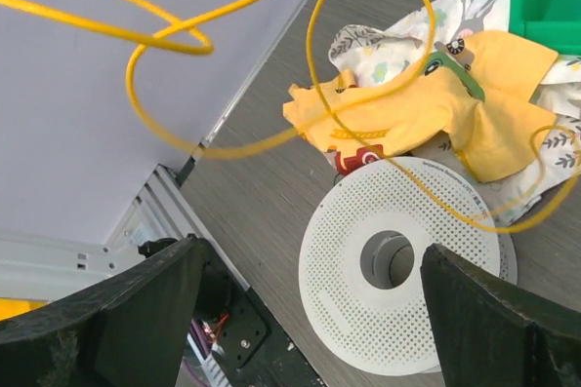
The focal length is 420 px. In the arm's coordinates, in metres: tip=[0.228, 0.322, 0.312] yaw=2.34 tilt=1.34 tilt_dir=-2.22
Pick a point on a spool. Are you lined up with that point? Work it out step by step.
Spool: at (376, 224)
Spot straight below the gripper: (500, 333)
Offset right in the picture ~ -0.082 m
Offset up in the picture ~ 0.100 m
Picture right, in the arm's axes = (cos(yaw), sin(yaw)) = (cos(2.34), sin(2.34)) = (-0.696, 0.718)
Picture up, in the arm's axes = (-sin(yaw), cos(yaw)) = (-0.718, -0.696)
Move = offset right * picture right + offset up * picture up = -0.082 * (-0.696, 0.718) + 0.100 * (-0.718, -0.696) = (-0.015, -0.128) m
New position = tip + move = (0.228, 0.322) + (-0.015, -0.128) = (0.213, 0.194) m
Distance to move = sqrt((-0.015)**2 + (-0.128)**2) = 0.129 m
Lined up (within 0.02 m)? 0.129 >= 0.02, so no
